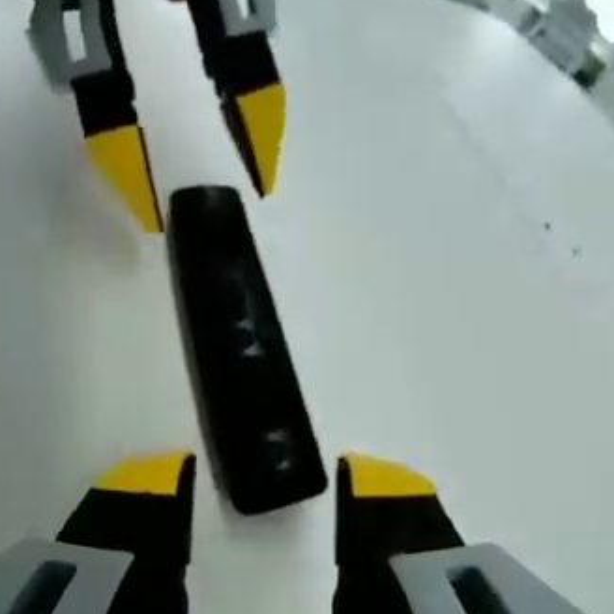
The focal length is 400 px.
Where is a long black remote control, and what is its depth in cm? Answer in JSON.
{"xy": [259, 429], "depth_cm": 14.1}
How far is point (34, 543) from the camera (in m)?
0.052
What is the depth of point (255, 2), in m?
0.134
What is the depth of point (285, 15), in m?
0.389
